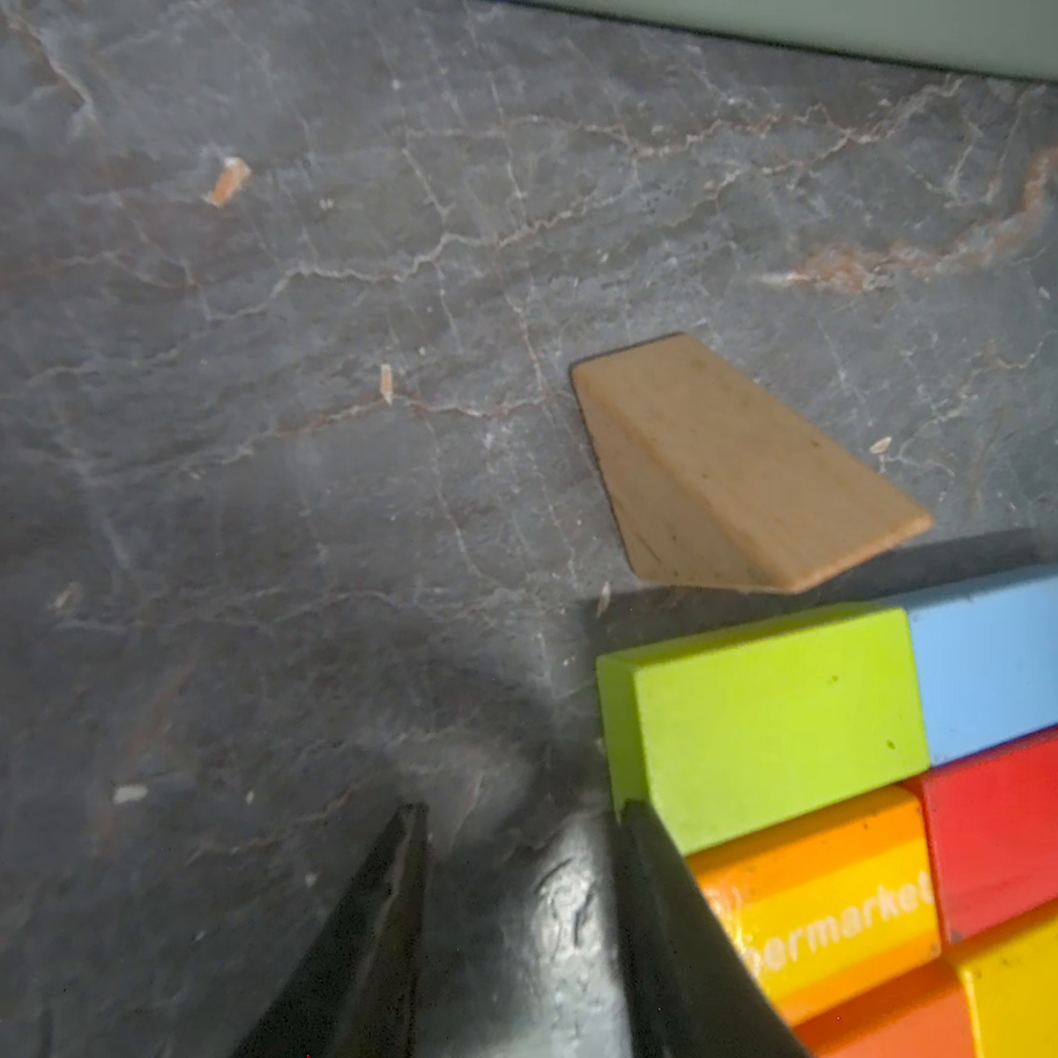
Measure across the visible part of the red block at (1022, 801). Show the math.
Physical size ≈ 3.3 cm
Edges: (1003, 746), (1056, 897)
Size in pixels = sqrt((1056 - 1003)^2 + (897 - 746)^2) = 160 px
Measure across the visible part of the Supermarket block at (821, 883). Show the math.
Physical size ≈ 3.1 cm
Edges: (798, 819), (862, 992)
Size in pixels = sqrt((862 - 798)^2 + (992 - 819)^2) = 184 px
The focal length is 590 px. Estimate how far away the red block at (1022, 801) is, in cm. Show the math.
Depth = focal length * physical size / size in pixels = 590 * 3.3 / 160 = 12.2 cm
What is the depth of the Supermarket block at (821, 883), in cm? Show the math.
Depth = focal length * physical size / size in pixels = 590 * 3.1 / 184 = 9.9 cm
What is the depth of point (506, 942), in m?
0.101
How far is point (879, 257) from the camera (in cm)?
14.1
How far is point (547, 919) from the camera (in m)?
0.103
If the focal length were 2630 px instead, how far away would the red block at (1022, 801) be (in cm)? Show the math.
Depth = focal length * physical size / size in pixels = 2630 * 3.3 / 160 = 54.2 cm
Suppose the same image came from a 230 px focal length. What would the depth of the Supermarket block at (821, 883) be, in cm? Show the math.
Depth = focal length * physical size / size in pixels = 230 * 3.1 / 184 = 3.9 cm
